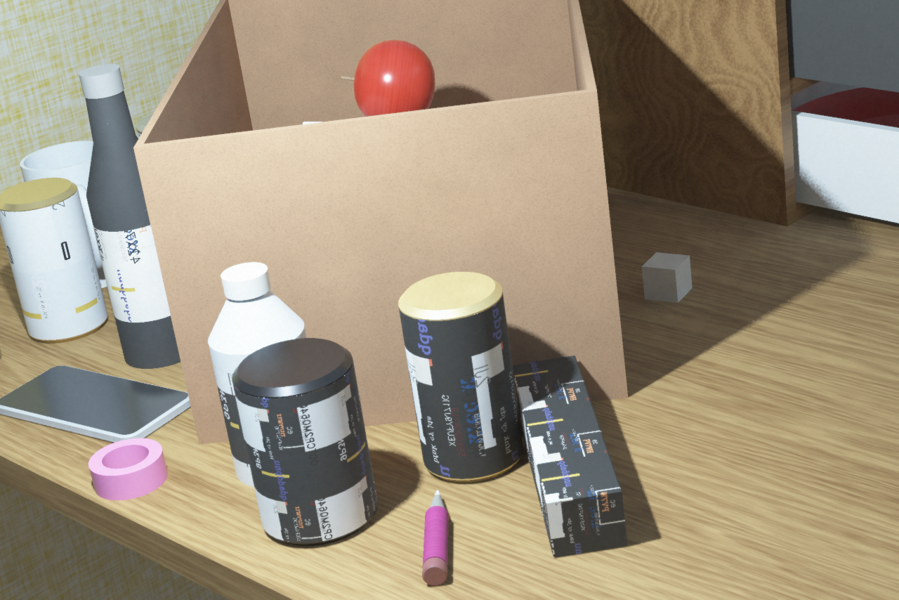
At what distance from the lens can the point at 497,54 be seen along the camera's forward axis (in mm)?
1461

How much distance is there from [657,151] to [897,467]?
505 millimetres

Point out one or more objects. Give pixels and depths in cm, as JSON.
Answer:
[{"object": "box", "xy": [569, 459], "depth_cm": 100.9}, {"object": "bottle", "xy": [125, 225], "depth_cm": 125.1}]

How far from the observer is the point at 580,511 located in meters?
0.972

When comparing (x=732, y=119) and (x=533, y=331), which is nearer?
(x=533, y=331)

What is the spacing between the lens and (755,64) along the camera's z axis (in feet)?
4.425

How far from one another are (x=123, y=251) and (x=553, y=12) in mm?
435

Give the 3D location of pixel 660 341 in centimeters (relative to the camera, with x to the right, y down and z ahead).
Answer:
(15.4, 3.0, 122.4)

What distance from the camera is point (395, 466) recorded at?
3.635 ft

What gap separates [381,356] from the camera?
3.750 ft

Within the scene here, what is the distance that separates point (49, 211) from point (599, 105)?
491mm

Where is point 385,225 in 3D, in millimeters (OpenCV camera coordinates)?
(-42, -49, 1104)

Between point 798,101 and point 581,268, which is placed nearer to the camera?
point 581,268

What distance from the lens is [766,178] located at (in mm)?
1384

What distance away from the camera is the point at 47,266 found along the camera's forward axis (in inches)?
52.66

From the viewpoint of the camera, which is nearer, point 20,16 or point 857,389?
point 857,389

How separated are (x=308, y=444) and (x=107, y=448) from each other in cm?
20.9

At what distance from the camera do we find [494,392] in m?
1.053
